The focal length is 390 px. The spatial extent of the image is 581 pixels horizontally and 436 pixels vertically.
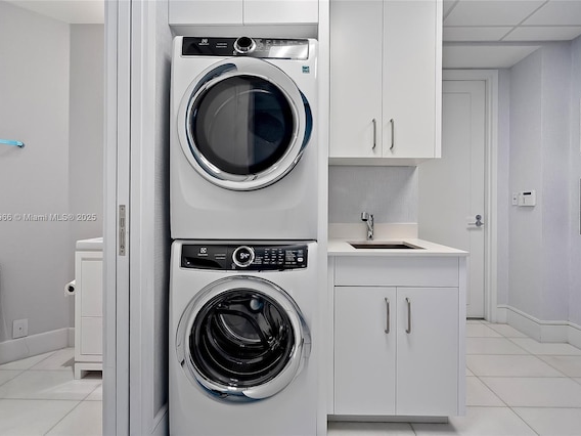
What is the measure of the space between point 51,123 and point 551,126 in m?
3.71

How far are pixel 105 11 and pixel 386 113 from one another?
137 cm

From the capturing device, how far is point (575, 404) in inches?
81.5

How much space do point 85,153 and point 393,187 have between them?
216 cm

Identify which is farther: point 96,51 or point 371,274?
point 96,51

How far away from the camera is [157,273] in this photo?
5.47 feet

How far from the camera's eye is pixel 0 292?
2522 mm

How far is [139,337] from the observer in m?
1.55

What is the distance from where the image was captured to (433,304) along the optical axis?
5.89ft

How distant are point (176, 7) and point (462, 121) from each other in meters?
2.70

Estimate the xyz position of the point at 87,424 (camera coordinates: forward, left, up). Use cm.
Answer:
(185, 96, -97)

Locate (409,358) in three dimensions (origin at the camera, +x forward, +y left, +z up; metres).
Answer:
(1.79, -0.55, -0.65)

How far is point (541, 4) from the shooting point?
2497 millimetres

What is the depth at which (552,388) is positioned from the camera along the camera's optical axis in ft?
7.41

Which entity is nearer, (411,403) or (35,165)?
(411,403)

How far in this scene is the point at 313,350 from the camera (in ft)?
5.50

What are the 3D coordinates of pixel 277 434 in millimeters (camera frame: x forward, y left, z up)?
(1668, 54, -923)

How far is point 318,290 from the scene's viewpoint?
5.61 feet

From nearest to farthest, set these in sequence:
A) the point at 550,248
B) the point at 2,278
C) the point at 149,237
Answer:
the point at 149,237
the point at 2,278
the point at 550,248

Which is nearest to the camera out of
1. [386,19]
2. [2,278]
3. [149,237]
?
[149,237]

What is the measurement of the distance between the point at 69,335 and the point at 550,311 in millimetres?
3607

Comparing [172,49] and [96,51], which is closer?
[172,49]

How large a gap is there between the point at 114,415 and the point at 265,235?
36.3 inches
